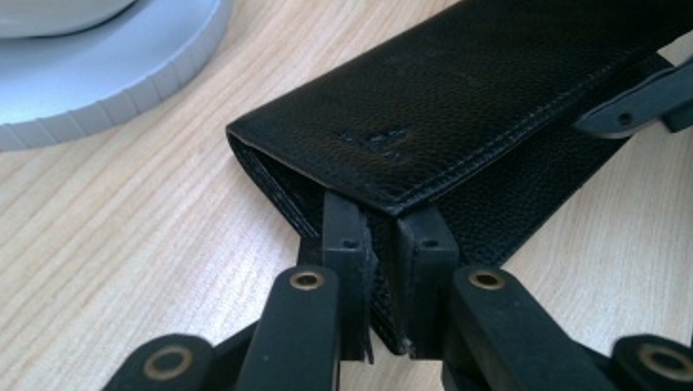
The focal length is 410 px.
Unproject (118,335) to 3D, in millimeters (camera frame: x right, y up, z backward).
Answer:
(-71, -43, -125)

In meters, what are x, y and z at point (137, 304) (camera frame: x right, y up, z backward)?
(-0.067, -0.035, -0.130)

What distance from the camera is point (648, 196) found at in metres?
0.17

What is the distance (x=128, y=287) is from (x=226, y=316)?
3.4 cm

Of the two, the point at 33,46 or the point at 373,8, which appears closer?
the point at 33,46

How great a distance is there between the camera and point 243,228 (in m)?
0.14

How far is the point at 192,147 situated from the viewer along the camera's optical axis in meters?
0.16

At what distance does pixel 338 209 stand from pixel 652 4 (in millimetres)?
132

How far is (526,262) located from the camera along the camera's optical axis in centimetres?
15.4

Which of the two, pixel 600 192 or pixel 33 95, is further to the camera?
pixel 600 192

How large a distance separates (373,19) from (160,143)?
11.6cm

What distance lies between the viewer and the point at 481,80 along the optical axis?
0.369 feet

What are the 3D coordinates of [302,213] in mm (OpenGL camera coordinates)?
(-13, -5, -124)

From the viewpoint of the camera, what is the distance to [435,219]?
0.08 meters

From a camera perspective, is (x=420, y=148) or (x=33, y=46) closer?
(x=420, y=148)

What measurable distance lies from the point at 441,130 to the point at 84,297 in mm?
121

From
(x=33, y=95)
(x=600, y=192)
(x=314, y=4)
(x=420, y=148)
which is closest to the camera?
(x=420, y=148)

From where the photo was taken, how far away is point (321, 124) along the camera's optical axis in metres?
0.11

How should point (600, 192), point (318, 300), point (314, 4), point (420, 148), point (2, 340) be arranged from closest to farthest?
point (318, 300) → point (420, 148) → point (2, 340) → point (600, 192) → point (314, 4)

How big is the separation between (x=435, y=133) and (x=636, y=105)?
0.06 meters

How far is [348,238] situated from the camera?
0.08m

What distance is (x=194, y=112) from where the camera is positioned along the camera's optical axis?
164 mm

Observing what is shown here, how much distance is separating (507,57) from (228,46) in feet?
0.39
